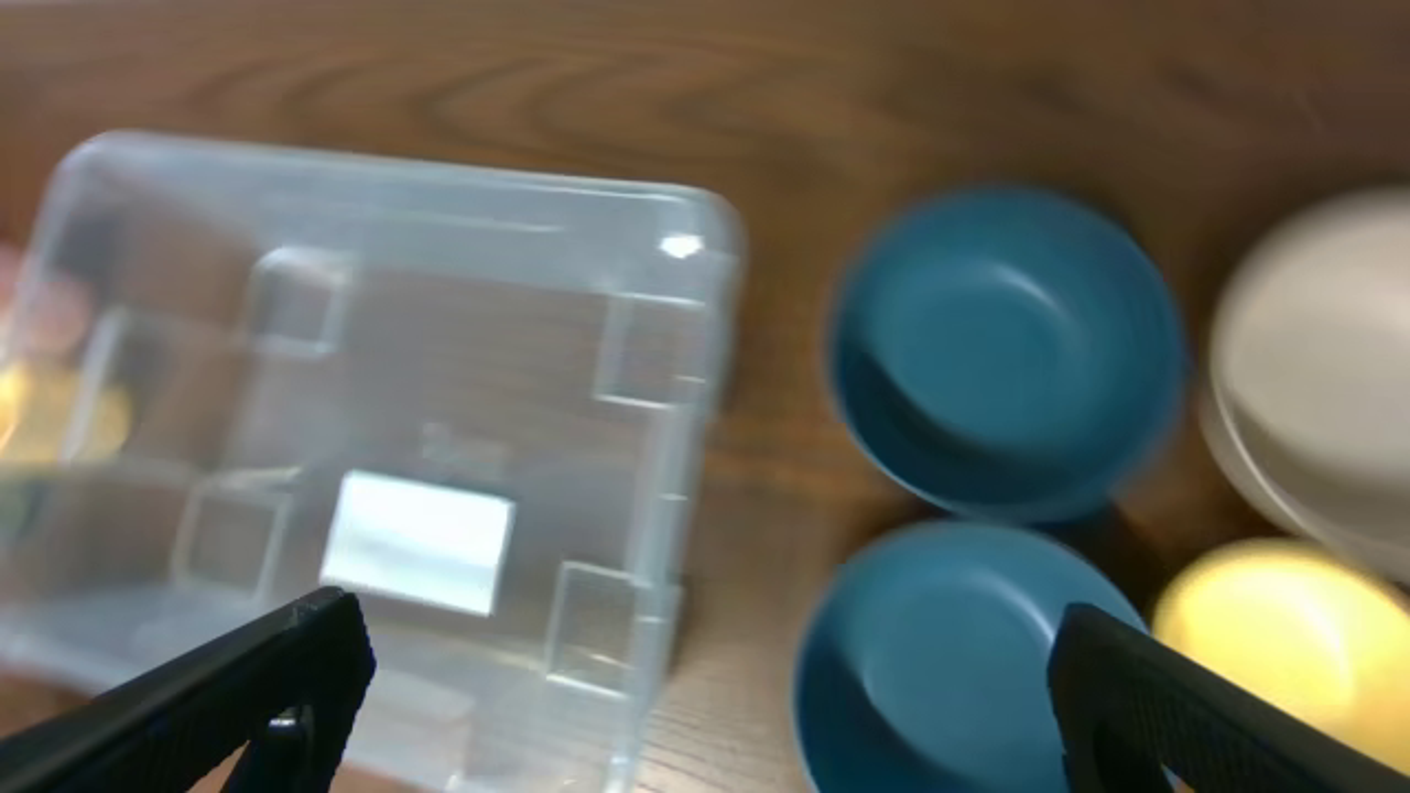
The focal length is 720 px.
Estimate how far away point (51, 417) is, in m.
0.398
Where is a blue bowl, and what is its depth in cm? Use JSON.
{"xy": [1005, 349], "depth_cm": 40.6}
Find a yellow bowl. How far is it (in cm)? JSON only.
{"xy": [1270, 613], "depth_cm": 35.7}
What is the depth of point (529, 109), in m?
0.500
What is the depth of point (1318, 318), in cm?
37.6
